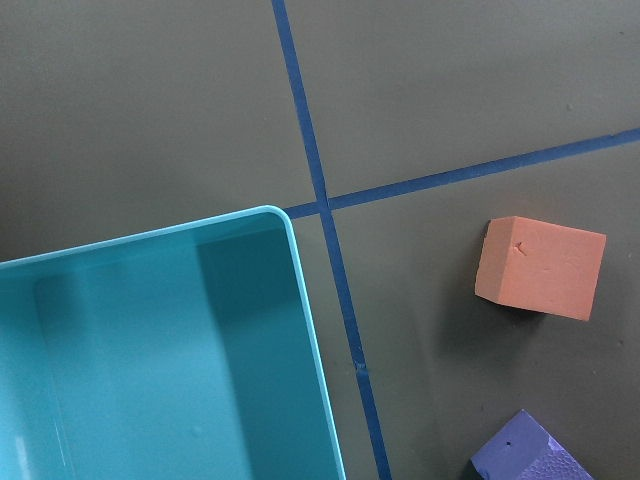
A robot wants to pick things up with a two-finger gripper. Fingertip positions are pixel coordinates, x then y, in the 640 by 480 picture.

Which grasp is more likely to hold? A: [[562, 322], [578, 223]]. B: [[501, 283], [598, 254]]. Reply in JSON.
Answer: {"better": "A", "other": "finger_hits_object"}

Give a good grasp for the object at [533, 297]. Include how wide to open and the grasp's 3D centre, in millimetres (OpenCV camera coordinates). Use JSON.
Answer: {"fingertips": [[514, 324], [546, 205]], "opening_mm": 90, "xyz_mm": [154, 17, 342]}

